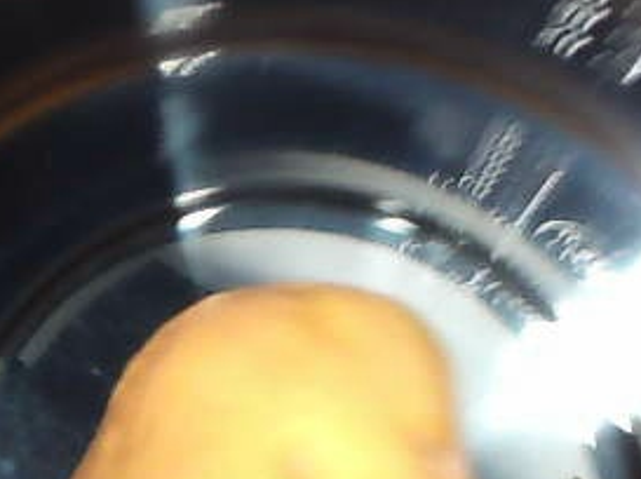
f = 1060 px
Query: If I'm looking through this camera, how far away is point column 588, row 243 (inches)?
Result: 7.7
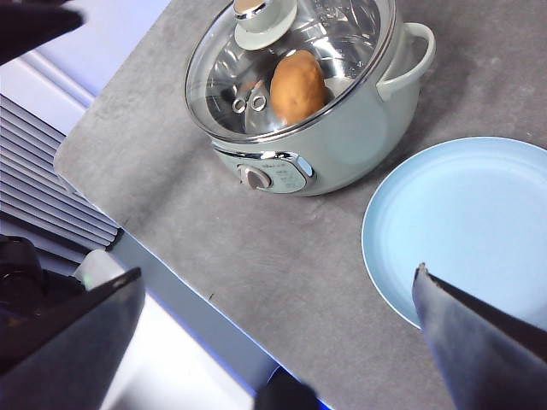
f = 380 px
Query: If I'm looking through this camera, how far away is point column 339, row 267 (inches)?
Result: 16.5
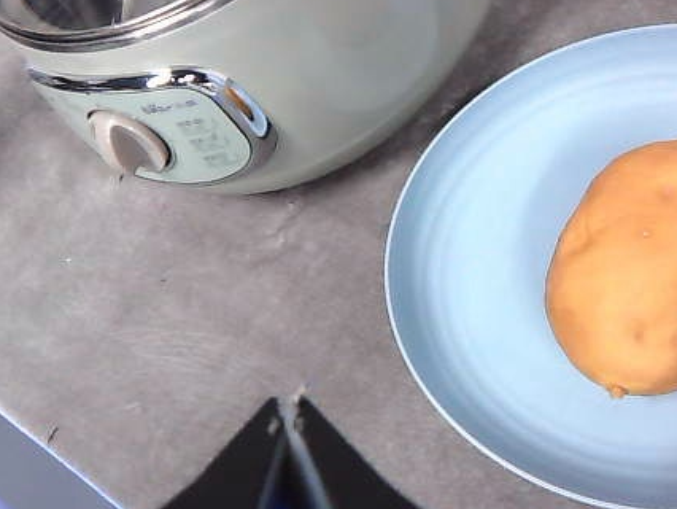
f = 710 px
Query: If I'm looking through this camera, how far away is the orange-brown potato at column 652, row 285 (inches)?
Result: 9.5
